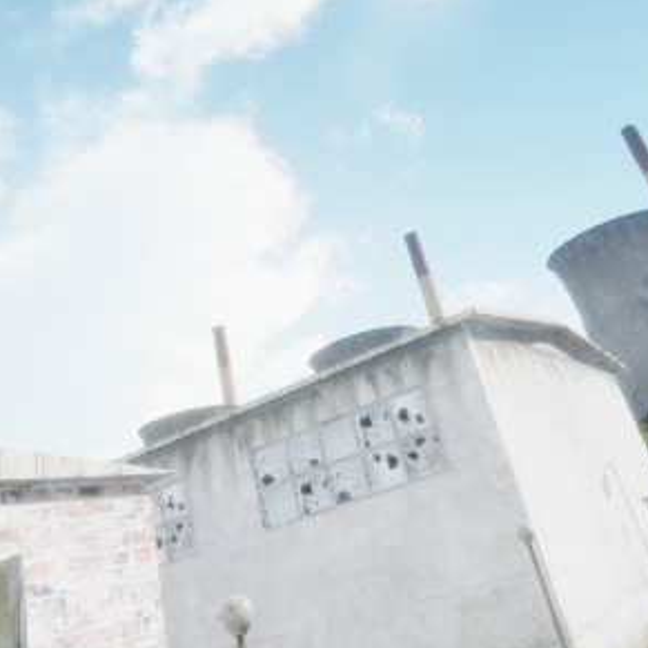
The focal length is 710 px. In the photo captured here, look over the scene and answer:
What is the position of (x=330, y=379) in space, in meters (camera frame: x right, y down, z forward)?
(0.17, 1.33, 19.72)

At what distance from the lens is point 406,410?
30.4 metres

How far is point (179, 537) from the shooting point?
41.7 meters

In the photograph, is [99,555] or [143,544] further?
[143,544]

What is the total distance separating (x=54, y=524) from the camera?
26.9 feet

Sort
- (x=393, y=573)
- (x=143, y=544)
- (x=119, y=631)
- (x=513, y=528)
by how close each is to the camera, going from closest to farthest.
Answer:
(x=119, y=631) < (x=143, y=544) < (x=513, y=528) < (x=393, y=573)

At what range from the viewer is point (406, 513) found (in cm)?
1812

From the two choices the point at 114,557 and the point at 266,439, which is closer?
the point at 114,557

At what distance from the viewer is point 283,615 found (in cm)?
1964

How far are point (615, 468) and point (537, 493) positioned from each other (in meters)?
8.57

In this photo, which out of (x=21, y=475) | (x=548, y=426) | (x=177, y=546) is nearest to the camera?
(x=21, y=475)

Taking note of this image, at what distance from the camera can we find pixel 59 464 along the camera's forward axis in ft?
26.8

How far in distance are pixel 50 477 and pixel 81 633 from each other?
5.13 ft

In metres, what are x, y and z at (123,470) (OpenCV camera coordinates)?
(-2.35, 1.63, 8.88)

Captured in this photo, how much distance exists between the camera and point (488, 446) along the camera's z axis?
17.2 metres

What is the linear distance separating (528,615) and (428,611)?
7.49 feet

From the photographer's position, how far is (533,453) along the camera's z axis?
18.5 meters

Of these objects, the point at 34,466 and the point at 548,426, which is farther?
the point at 548,426

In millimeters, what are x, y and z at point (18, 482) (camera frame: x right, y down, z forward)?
(-3148, 1550, 7840)

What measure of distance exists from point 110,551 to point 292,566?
457 inches

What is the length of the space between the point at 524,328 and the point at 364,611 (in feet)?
29.9

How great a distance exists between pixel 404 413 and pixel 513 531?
552 inches

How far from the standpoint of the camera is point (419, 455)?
35.7 meters
